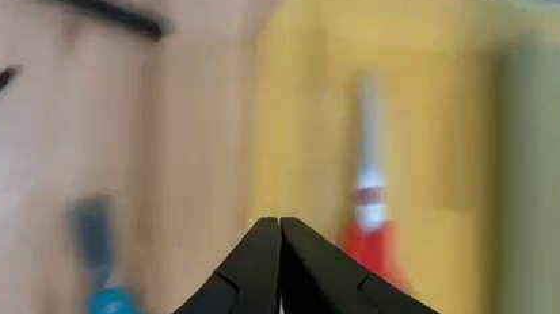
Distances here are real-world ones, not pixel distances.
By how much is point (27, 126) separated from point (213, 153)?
0.10 meters

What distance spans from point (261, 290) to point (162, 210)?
17.5 centimetres

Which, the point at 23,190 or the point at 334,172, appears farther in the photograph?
the point at 334,172

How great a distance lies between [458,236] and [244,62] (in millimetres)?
185

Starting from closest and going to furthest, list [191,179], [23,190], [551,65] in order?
[23,190] → [191,179] → [551,65]

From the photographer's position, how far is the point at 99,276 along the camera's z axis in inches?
8.60

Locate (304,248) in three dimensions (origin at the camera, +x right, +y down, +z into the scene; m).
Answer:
(0.005, 0.018, 0.089)

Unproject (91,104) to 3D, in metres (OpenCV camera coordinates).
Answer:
(-0.098, -0.027, 0.223)

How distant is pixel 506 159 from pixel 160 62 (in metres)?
0.24

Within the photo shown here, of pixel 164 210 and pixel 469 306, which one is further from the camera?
pixel 469 306

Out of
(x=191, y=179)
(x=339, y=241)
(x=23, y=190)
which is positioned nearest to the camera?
(x=23, y=190)

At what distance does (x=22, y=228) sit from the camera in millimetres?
206

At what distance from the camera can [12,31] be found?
211 mm

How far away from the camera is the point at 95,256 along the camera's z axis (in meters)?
0.22

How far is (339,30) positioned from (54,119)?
6.78 inches

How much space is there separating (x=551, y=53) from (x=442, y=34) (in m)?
0.07

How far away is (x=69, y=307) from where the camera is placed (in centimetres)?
21.2

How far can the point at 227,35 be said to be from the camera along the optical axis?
0.26 m

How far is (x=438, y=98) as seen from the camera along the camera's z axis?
308 mm

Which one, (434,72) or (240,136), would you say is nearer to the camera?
(240,136)

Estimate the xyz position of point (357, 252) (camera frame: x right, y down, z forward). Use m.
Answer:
(0.045, 0.057, 0.264)

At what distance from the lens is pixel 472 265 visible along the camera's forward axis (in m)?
0.31

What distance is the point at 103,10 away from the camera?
223mm
